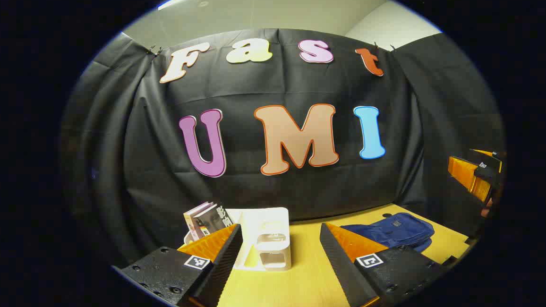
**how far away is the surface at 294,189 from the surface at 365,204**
16.9 inches

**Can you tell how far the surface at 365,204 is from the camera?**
26.6 inches

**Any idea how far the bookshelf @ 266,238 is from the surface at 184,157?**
22.4 inches

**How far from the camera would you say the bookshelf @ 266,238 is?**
15.8 inches

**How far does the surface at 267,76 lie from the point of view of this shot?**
25.1 inches

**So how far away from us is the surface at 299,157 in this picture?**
24.9 inches

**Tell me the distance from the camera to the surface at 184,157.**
26.3 inches

